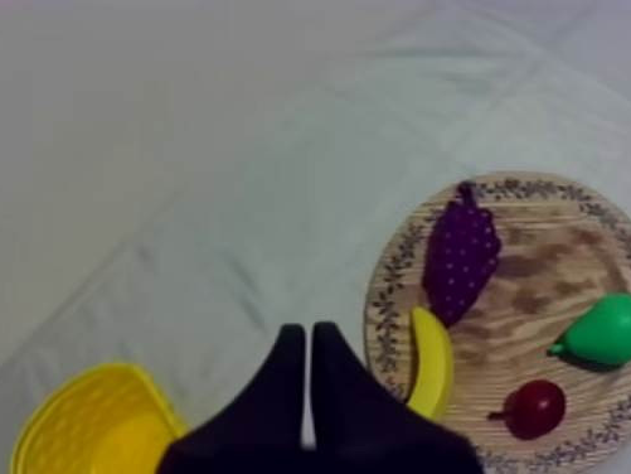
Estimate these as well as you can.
Is the tabletop @ <124, 151> more than 1000 mm from where the picture was taken?
A: No
B: Yes
Answer: A
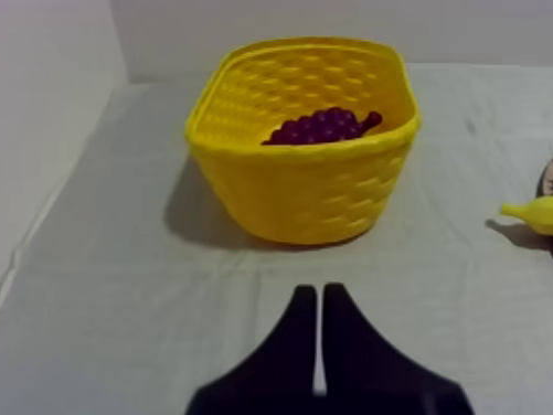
Is the cloth @ <136, 321> more than 670 mm from where the picture was taken?
A: Yes
B: No
Answer: B
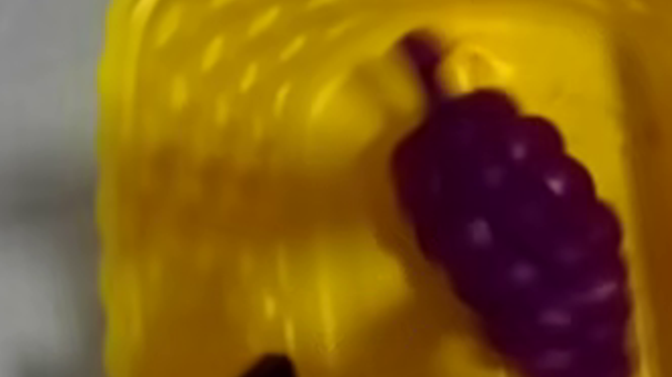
Is point <102, 29> more than 200 mm from where the picture was taken?
A: Yes
B: No
Answer: A
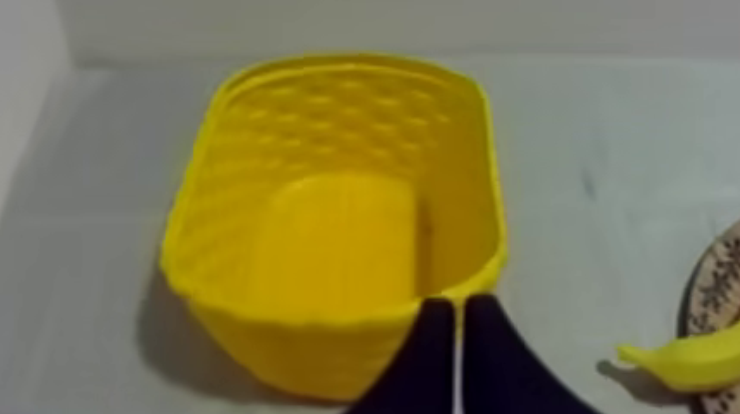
Is the yellow basket @ <330, 319> more than 700 mm from where the picture was taken?
A: Yes
B: No
Answer: B
